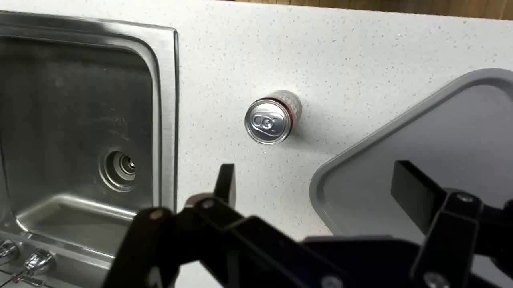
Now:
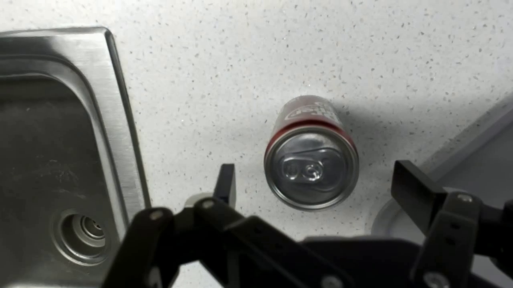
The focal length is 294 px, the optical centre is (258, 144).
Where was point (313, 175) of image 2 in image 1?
[267, 125]
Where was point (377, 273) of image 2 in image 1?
on the gripper
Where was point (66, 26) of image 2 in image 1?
[152, 23]
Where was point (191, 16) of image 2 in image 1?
[226, 31]
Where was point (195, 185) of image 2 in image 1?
[208, 134]
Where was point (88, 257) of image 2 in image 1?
[120, 185]
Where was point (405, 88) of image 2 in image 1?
[344, 97]
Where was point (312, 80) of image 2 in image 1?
[290, 82]
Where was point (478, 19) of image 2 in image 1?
[389, 63]
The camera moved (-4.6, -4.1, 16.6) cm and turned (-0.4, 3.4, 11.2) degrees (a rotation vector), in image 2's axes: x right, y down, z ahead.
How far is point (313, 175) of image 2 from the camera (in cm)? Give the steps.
In image 1: (267, 125)
Lens distortion: small
Corrected for the turn = (267, 125) rotated by (0.4, -3.4, -11.2) degrees = (246, 123)
Parallax in x = 246 - 313 = -67 px
Pixels from centre = 246 - 258 = -12 px
Depth = (focal length × move right - pixels from centre × move ahead) / parallax = (294 × (-4.6) - (-12) × 16.6) / (-67) = (-1352.4 - (-199.2)) / (-67) = -1153.2 / (-67) = 17.2 cm
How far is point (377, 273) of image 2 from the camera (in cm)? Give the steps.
In image 1: it moves with the camera, so can't triangulate
Depth by eye ≈ 8.3 cm
